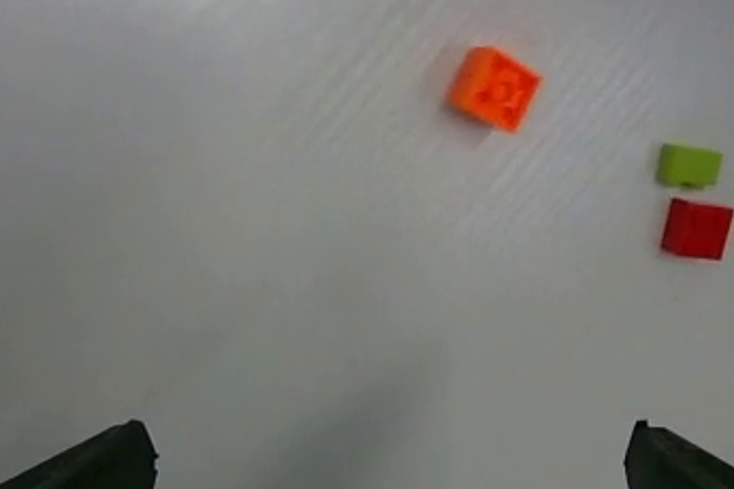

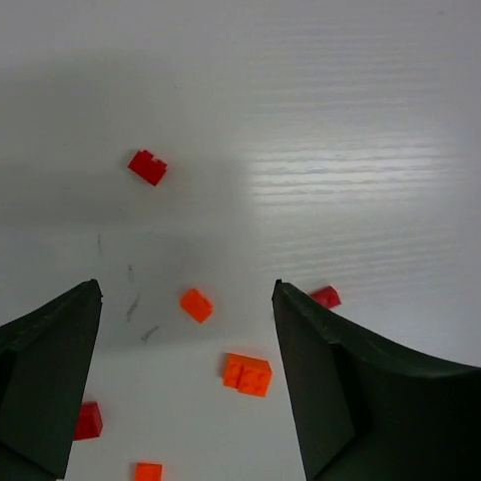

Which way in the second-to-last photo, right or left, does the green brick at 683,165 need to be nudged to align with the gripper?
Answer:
Left
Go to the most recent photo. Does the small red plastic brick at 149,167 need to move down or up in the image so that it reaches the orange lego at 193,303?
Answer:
Down
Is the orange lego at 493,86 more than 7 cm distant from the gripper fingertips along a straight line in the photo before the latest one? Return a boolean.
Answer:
True
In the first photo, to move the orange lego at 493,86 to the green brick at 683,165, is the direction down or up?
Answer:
Down
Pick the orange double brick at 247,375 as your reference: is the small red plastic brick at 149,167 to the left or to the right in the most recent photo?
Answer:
Left
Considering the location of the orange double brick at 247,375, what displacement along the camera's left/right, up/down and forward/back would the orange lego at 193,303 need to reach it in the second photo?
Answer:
2.9 cm right, 4.0 cm down and 0.3 cm forward
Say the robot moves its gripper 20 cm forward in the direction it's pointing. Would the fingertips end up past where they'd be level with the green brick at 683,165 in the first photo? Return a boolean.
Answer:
True
